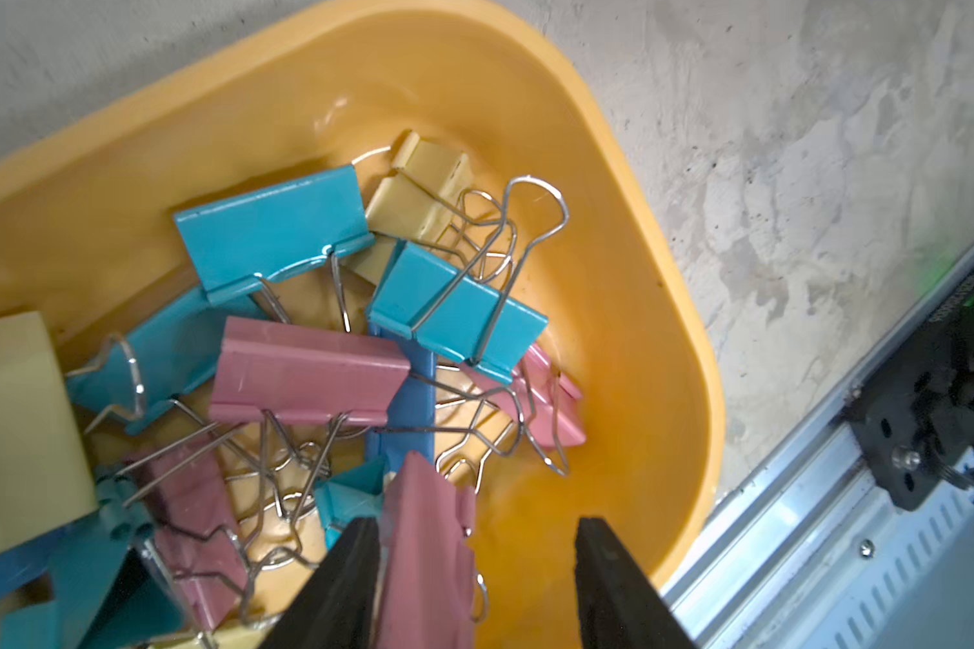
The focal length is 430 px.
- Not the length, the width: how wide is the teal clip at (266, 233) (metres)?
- 0.026 metres.
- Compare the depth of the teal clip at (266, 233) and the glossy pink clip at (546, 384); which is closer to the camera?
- The teal clip.
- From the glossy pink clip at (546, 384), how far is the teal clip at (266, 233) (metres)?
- 0.109 metres.
